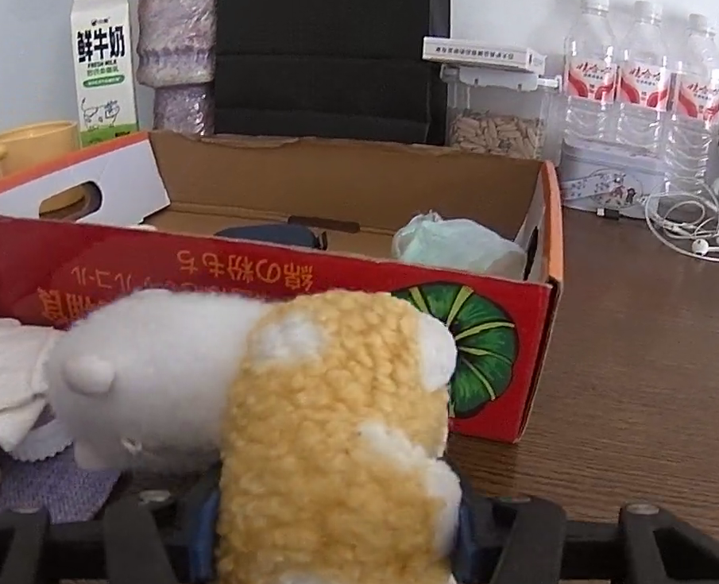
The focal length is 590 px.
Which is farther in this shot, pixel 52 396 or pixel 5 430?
pixel 5 430

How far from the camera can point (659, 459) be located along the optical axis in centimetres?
21.8

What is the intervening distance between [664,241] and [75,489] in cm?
48.1

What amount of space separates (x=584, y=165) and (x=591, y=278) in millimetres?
192

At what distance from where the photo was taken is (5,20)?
2.721 ft

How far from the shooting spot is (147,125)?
2.377 feet

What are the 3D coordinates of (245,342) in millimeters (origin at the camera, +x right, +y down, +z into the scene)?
(-27, 12, 136)

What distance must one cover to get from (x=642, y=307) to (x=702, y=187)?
0.34m

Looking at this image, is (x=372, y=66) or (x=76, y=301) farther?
(x=372, y=66)

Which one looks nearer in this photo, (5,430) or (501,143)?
(5,430)

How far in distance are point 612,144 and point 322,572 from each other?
58.7 cm

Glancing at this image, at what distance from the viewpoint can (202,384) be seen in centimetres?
13.3

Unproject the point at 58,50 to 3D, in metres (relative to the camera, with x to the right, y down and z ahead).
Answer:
(-0.486, -0.405, 0.822)

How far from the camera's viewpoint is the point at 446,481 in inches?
4.21

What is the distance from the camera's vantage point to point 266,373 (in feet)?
0.41

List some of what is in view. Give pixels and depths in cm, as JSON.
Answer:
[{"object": "red cardboard box", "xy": [253, 275], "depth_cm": 22.5}, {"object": "plush sheep", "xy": [334, 440], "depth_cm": 10.7}]

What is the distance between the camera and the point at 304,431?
109 mm

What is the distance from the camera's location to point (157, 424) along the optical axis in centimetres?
13.3
